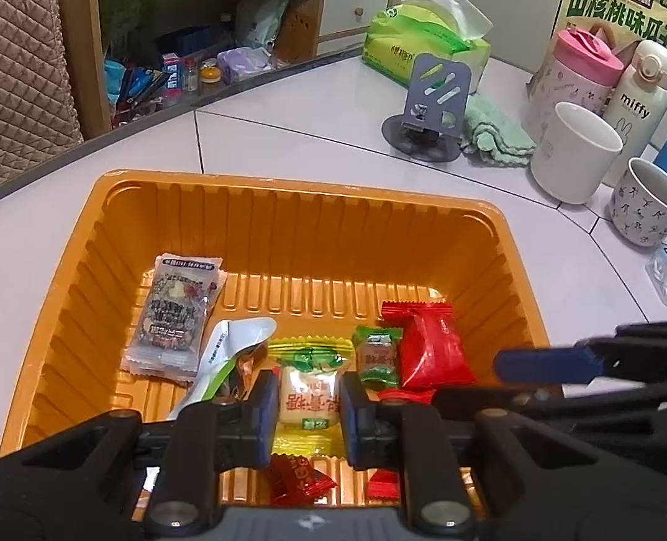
the orange tray at (173, 199) distance from lens:
11.0 in.
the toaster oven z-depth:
Not visible.
camera depth of the phone stand:
16.5 in.
